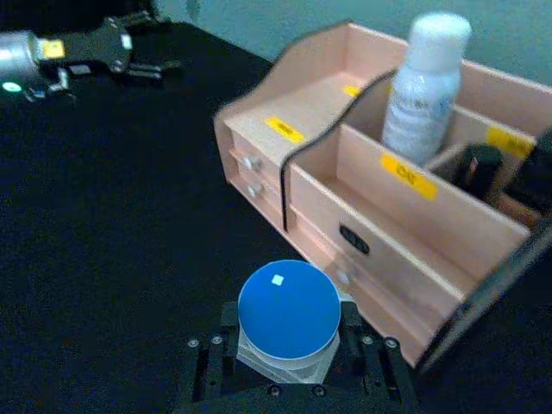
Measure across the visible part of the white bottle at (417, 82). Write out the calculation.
Physical span ≈ 4.2 cm
Opposite edges: (396, 76), (455, 95)
Apparent span = sqrt((455 - 396)^2 + (95 - 76)^2) = 62 px
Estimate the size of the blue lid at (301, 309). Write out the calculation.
Physical span ≈ 4.5 cm
Opposite edges: (239, 309), (340, 309)
Apparent span = 340 - 239 = 101 px
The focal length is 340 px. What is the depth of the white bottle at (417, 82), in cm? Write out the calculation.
Depth = focal length * physical span / apparent span = 340 * 4.2 / 62 = 23.0 cm
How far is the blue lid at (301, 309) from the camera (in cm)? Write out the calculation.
Depth = focal length * physical span / apparent span = 340 * 4.5 / 101 = 15.1 cm
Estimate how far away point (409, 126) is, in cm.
24.7
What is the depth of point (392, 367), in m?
0.124
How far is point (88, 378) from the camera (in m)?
0.261
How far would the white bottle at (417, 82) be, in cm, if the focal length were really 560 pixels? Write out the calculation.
Depth = focal length * physical span / apparent span = 560 * 4.2 / 62 = 37.9 cm
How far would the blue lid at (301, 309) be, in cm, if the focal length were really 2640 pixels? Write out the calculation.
Depth = focal length * physical span / apparent span = 2640 * 4.5 / 101 = 117.6 cm
